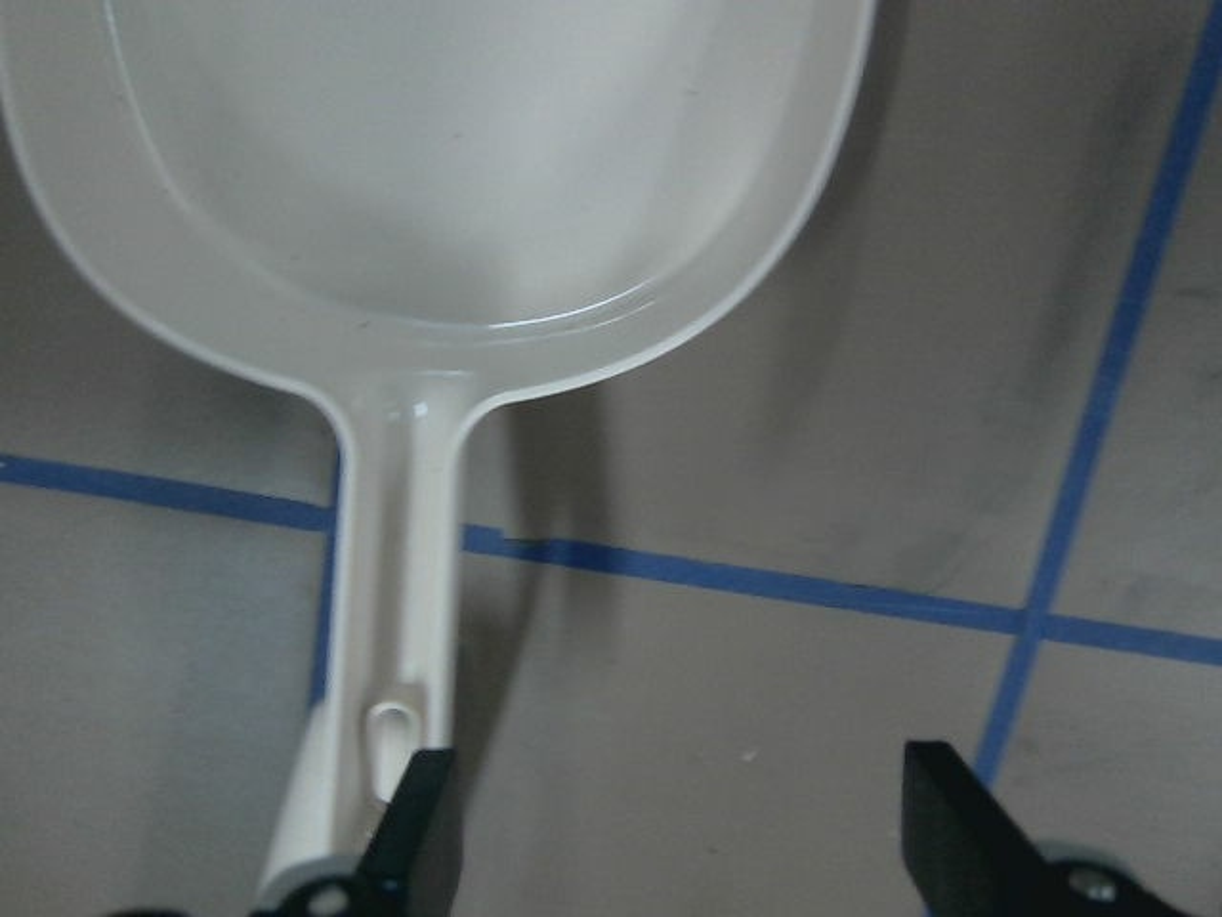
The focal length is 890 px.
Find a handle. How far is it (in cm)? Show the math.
Location: (384, 707)
Endpoints: (350, 853), (417, 376)
Apparent size = √((417 − 350)² + (853 − 376)²) = 482 px
Actual size ≈ 12.5 cm
Depth = focal length × actual size ÷ apparent size = 890 × 12.5 ÷ 482 = 23.1 cm
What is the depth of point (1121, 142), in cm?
27.3
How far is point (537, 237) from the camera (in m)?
0.274
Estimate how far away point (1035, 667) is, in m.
0.316
